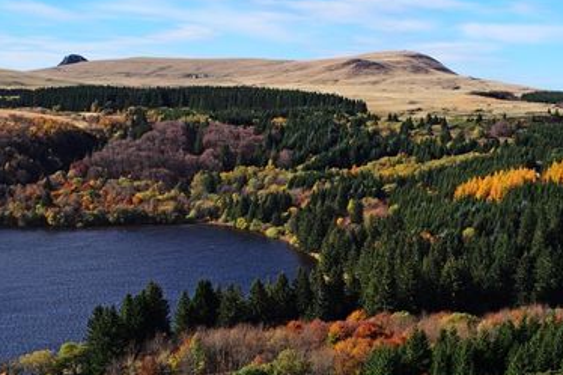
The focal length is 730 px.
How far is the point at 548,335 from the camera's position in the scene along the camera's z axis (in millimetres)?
57817

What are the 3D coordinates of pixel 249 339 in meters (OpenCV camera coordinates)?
(-3.19, 15.11, 72.26)

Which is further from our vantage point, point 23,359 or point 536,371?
point 23,359

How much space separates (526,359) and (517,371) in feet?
6.93

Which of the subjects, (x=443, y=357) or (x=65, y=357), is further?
(x=65, y=357)

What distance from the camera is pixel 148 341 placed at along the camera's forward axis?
75262mm

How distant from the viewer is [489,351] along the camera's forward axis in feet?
189

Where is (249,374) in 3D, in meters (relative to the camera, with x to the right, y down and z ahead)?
(-2.13, 12.40, 48.25)

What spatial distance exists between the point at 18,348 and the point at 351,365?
38394 millimetres

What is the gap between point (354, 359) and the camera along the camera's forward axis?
6482cm

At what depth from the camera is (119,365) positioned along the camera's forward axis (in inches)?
2806

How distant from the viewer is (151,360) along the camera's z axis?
66.3 metres

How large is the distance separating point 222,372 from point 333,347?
1099 centimetres

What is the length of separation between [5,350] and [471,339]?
49693 mm

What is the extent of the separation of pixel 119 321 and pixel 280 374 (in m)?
23.9

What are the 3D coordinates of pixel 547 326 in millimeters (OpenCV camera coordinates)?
(23085, 12049, 62516)

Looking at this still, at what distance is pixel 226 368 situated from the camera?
69580mm

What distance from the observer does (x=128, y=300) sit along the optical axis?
249ft

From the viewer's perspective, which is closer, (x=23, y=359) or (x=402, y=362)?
(x=402, y=362)

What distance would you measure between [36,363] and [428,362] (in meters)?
36.3

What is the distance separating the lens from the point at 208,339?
7264cm
